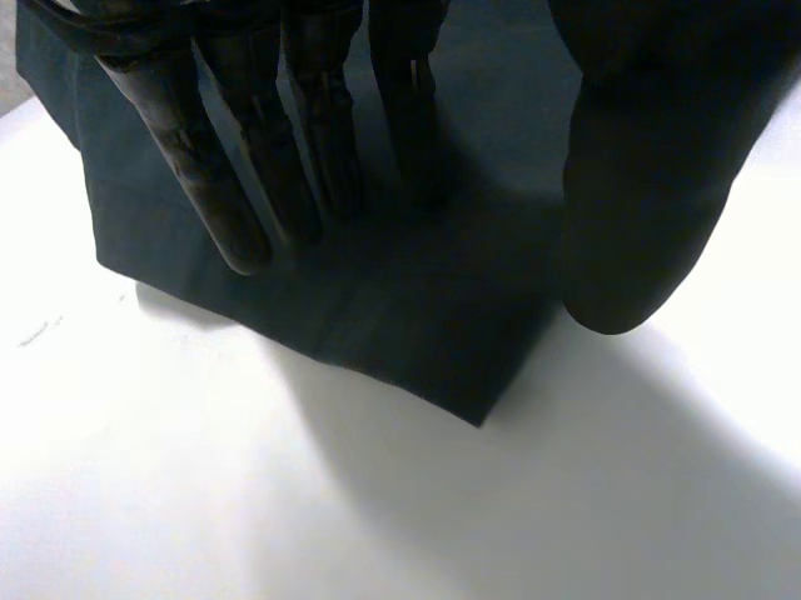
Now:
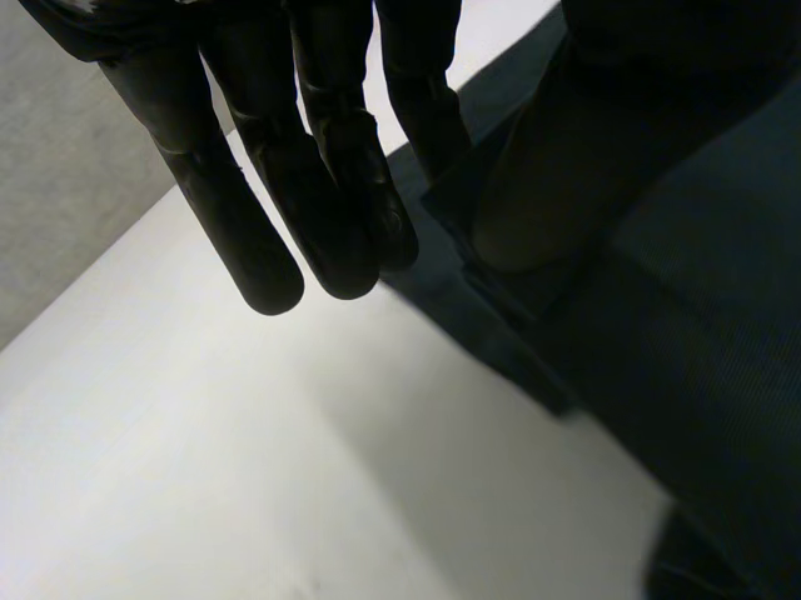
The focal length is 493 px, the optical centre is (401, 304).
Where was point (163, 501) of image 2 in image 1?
out of view
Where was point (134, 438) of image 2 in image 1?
out of view
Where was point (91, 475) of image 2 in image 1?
out of view
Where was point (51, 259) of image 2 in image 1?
out of view
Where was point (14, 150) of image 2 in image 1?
out of view
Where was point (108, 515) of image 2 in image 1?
out of view
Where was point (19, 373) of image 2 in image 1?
out of view
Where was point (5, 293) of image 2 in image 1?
out of view
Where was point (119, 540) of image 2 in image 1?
out of view
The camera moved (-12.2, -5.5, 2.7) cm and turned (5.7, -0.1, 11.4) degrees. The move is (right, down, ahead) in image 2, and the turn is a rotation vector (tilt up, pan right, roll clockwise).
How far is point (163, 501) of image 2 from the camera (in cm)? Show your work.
Match in image 1: out of view, so can't triangulate
Depth by eye: about 27.9 cm
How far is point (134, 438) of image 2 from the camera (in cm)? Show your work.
Match in image 1: out of view, so can't triangulate
Depth by eye: about 33.3 cm
